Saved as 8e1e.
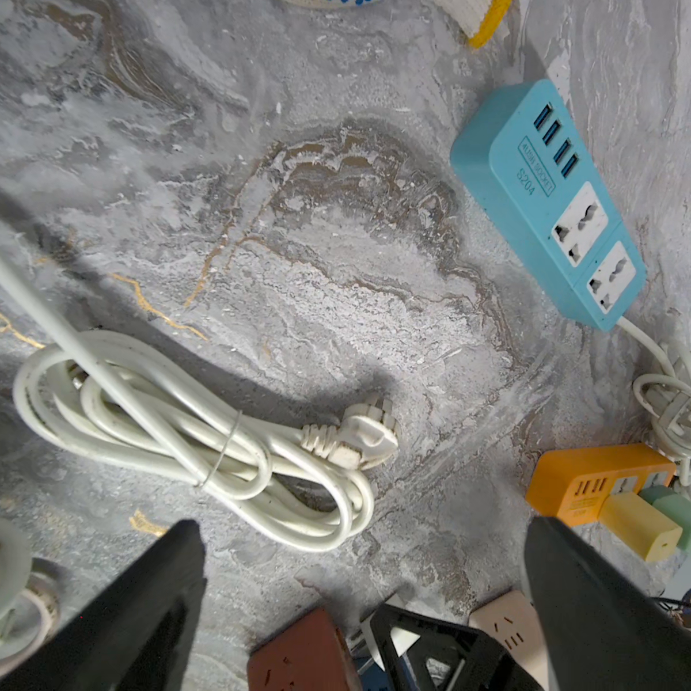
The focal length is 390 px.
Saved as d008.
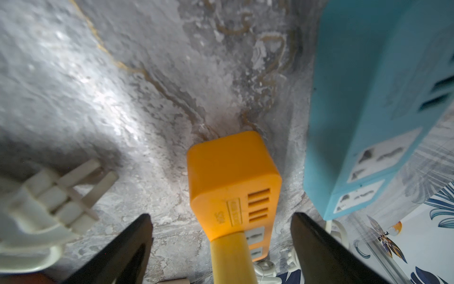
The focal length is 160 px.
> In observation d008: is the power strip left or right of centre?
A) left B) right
B
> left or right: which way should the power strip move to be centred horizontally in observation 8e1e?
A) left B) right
A
